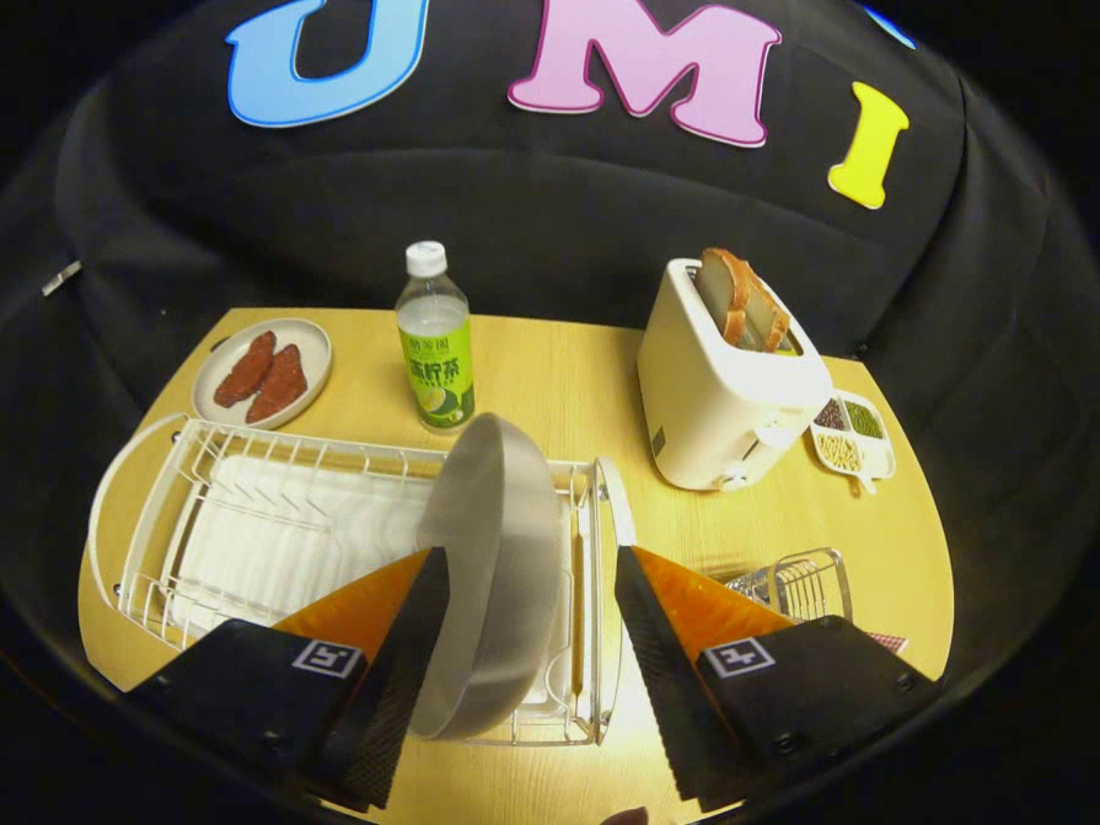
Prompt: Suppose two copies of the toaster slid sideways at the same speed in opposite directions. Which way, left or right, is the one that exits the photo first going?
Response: right

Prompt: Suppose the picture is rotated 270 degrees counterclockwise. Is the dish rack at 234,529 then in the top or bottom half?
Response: top

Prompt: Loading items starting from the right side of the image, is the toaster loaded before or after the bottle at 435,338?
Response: before

